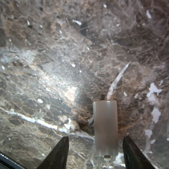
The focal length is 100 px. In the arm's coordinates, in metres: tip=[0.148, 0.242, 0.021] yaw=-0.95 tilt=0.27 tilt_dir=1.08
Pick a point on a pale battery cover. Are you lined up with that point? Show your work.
Pale battery cover: pixel (104, 127)
Where the gripper would land: (94, 137)
Gap right in the image ≈ 0.010 m
Gap up in the image ≈ 0.011 m
Image right, in the arm's axes = (cos(yaw), sin(yaw)) = (cos(-0.95), sin(-0.95)) = (0.582, -0.813)
Image up, in the arm's axes = (-sin(yaw), cos(yaw)) = (0.813, 0.582)
Move = gap right · image right + gap up · image up = 0.010 · (0.582, -0.813) + 0.011 · (0.813, 0.582) = (0.015, -0.002) m
New position = tip + move = (0.148, 0.242) + (0.015, -0.002) = (0.163, 0.240) m
Length of the move = √(0.015² + (-0.002)²) = 0.015 m
Lined up (within 0.02 m)? 0.015 < 0.02, so yes
